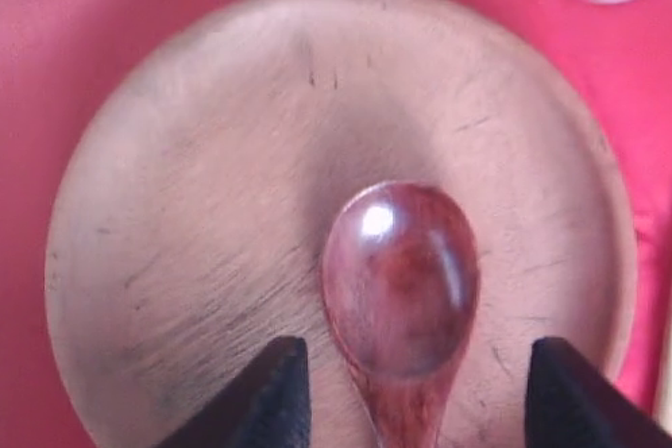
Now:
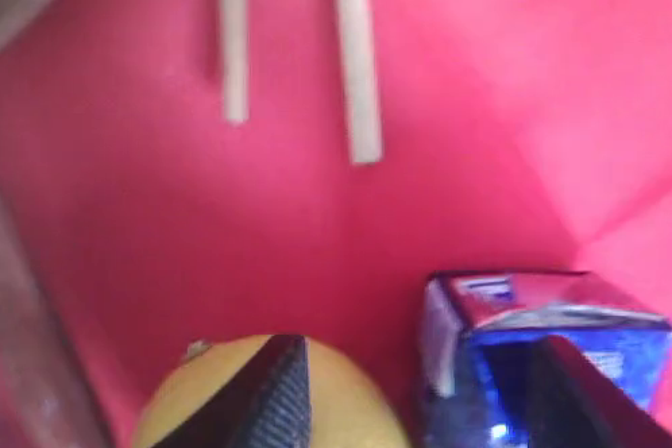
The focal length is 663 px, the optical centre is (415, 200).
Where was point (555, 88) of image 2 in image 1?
out of view
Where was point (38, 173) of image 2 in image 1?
out of view
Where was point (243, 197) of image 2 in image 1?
out of view
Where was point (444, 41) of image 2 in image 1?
out of view
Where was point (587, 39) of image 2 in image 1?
out of view
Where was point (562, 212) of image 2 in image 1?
out of view
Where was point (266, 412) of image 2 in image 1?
on the gripper
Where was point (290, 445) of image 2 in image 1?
on the gripper
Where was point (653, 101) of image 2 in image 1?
out of view
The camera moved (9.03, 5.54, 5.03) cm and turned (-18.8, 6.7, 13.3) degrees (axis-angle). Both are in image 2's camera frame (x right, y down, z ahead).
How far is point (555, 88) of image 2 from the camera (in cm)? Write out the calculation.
Match in image 1: out of view, so can't triangulate
Depth ≈ 16.3 cm
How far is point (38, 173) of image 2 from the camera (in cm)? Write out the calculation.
Match in image 1: out of view, so can't triangulate
Depth ≈ 14.7 cm
